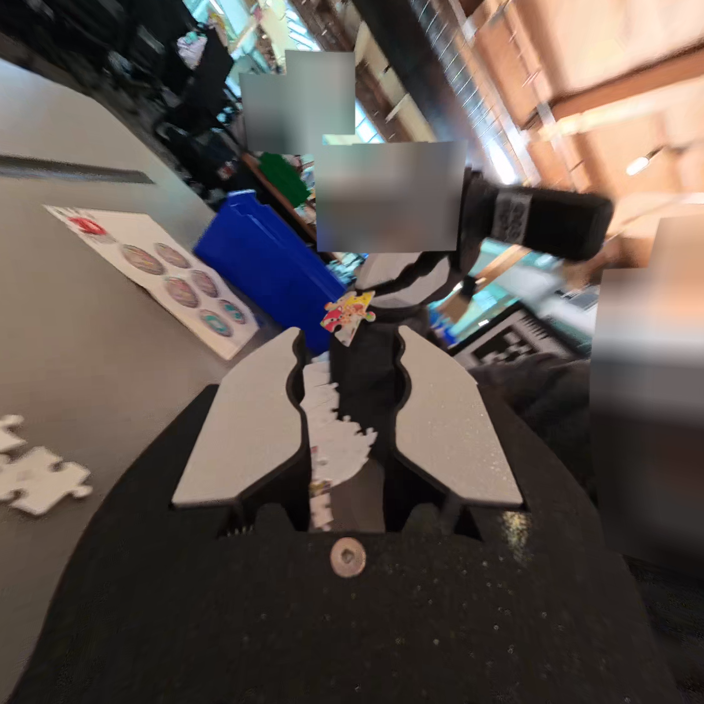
Input: For this image, determine the depth of pixel (606, 88). [cm] Leave out the unit.
Output: 268.8
Input: For this image, determine the depth of the blue bin located at (266, 259). [cm] Leave out the unit.
Output: 45.1
Input: For this image, determine the depth of pixel (35, 476). [cm] Leave out the unit.
Output: 14.6
Input: For this image, determine the depth of the picture sheet located at (164, 274). [cm] Leave out the unit.
Output: 34.4
Input: For this image, determine the depth of pixel (353, 674). [cm] Leave out the unit.
Output: 3.8
Input: For this image, determine the depth of pixel (106, 147). [cm] Leave out the unit.
Output: 44.5
